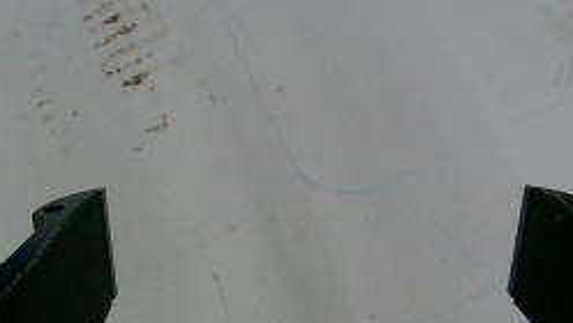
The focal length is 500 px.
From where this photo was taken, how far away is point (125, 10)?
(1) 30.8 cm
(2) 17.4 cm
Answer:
(1)
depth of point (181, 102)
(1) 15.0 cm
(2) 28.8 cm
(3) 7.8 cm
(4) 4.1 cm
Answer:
(2)
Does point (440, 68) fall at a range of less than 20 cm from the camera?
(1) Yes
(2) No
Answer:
(2)
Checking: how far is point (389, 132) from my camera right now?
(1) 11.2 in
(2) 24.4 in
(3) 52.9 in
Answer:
(1)
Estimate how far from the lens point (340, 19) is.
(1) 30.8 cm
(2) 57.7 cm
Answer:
(1)
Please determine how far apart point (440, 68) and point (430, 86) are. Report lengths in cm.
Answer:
1.3 cm.
